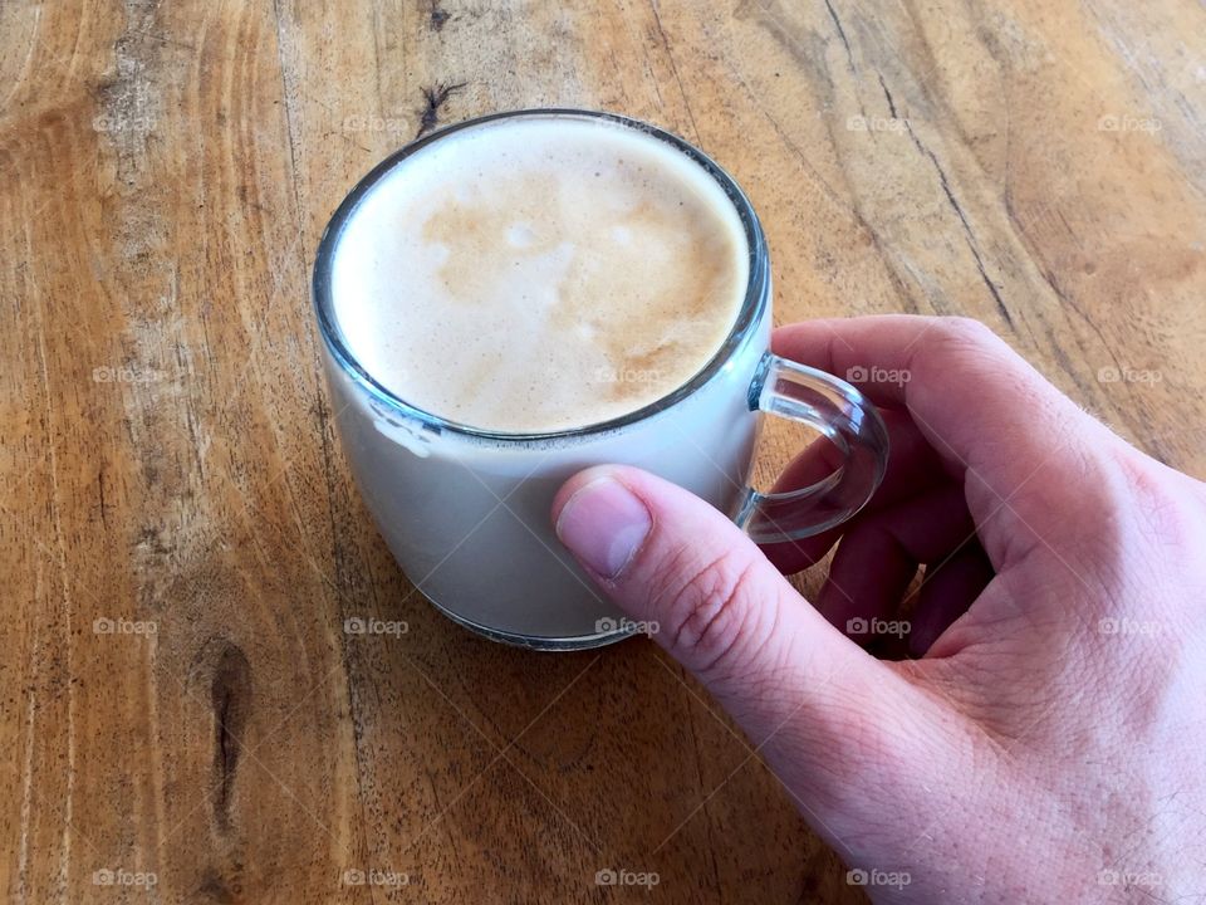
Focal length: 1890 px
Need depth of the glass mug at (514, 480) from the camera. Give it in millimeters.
Around 344 mm.
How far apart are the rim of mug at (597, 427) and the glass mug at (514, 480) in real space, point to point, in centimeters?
Around 2.0 cm.
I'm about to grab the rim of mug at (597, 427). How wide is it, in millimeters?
Around 85 mm.
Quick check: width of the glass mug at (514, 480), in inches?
Around 4.0 in.
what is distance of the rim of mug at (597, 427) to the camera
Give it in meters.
Around 0.335 m.
